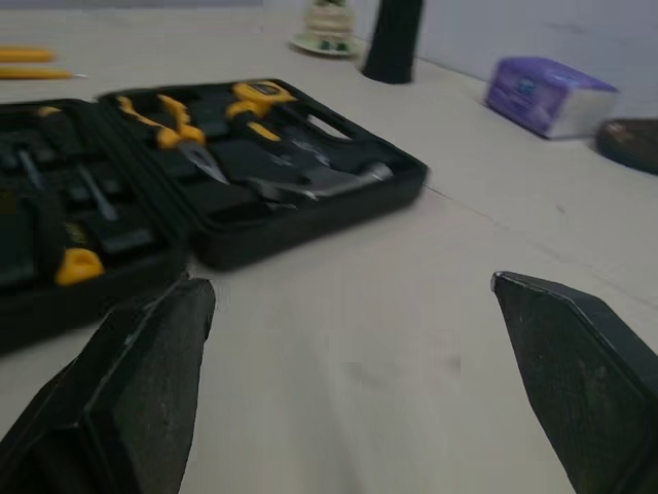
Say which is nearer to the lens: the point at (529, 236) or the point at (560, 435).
The point at (560, 435).
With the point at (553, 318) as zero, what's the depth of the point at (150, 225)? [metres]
0.150 metres.
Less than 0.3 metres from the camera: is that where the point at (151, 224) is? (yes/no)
Yes.
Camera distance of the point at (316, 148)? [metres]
0.337 metres.
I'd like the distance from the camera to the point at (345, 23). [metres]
0.656 metres.
